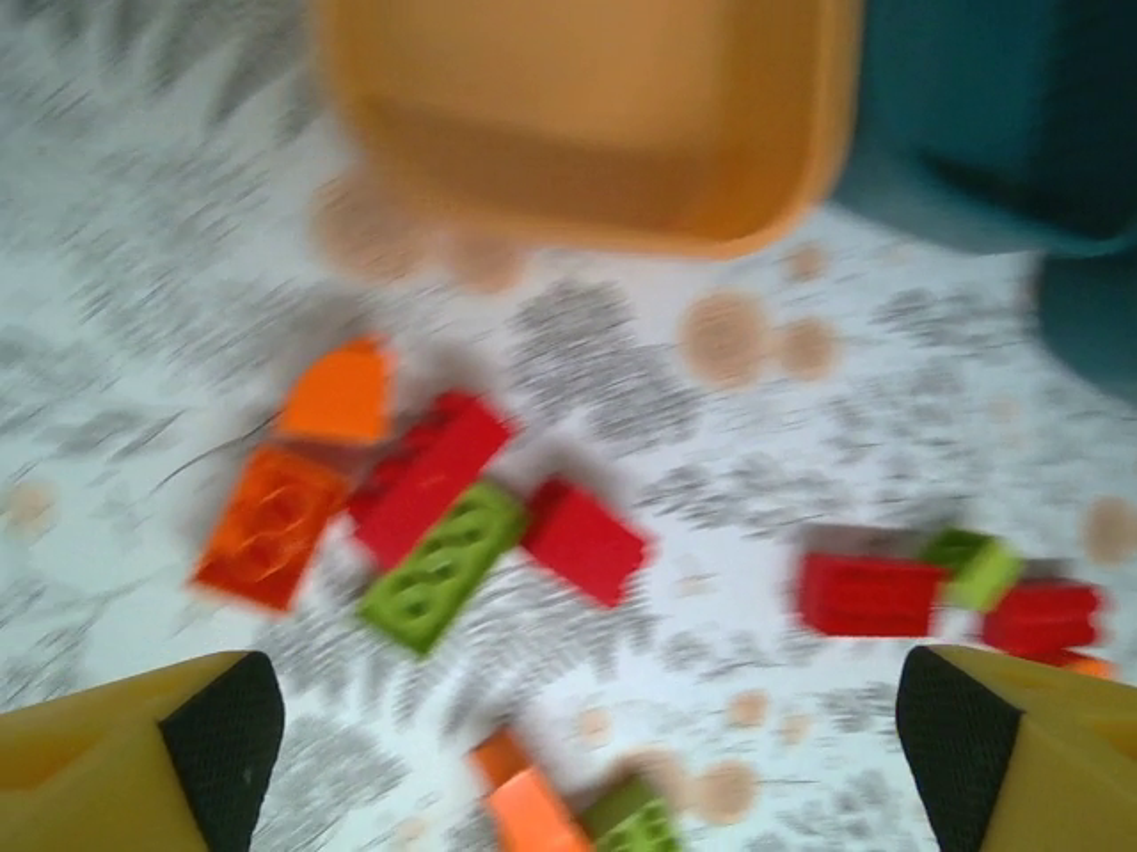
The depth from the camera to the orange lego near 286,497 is 22.1 cm.
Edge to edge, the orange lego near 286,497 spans 2.9 cm.
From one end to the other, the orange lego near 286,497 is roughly 4.8 cm.
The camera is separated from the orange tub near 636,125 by 27.0 cm.
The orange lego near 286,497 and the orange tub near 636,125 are 18.9 cm apart.
